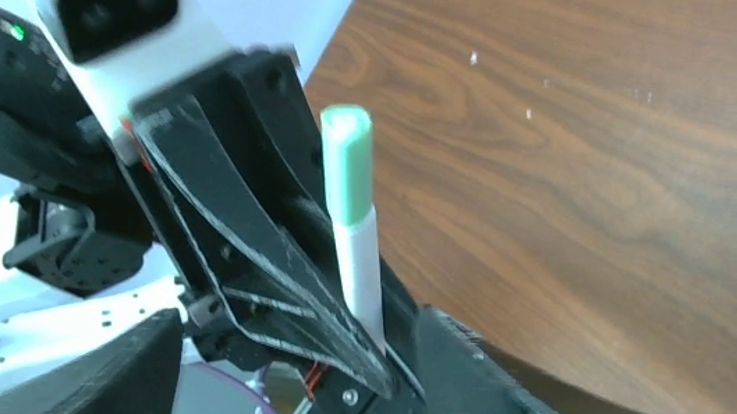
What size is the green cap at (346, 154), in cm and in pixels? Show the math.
Actual size ≈ 3.2 cm
Endpoints: (346, 105), (346, 225)
Size in pixels = 225 - 105 = 120 px
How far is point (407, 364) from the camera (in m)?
0.18
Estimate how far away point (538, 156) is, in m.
0.41
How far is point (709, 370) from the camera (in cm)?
30.3
